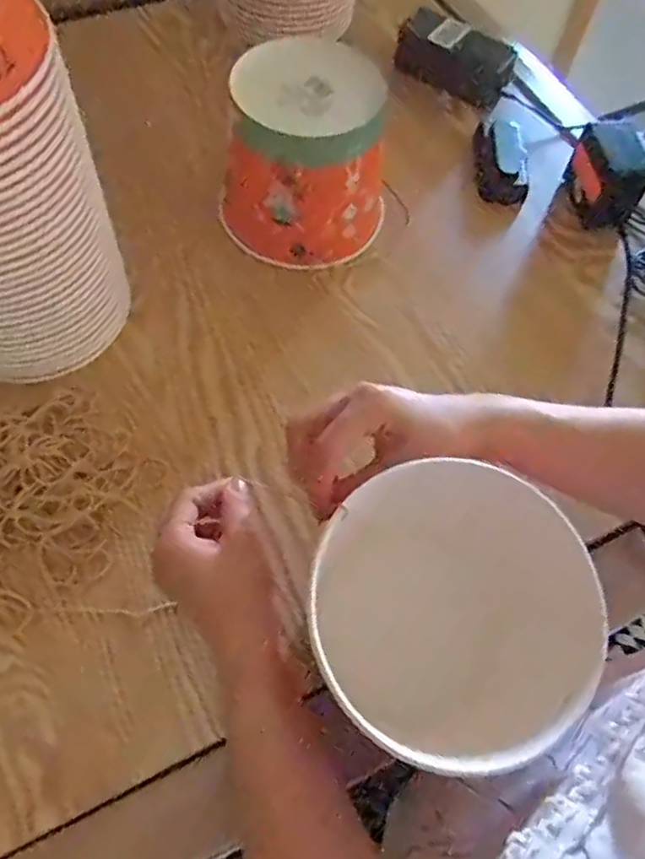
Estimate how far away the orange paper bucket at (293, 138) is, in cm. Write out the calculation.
Opposite edges: (303, 36), (303, 269)
Real size: about 21.3 cm
Apparent size = 269 - 36 = 233 px
Focal length: about 660 px
Distance = focal length * real size / apparent size = 660 * 21.3 / 233 = 60.3 cm
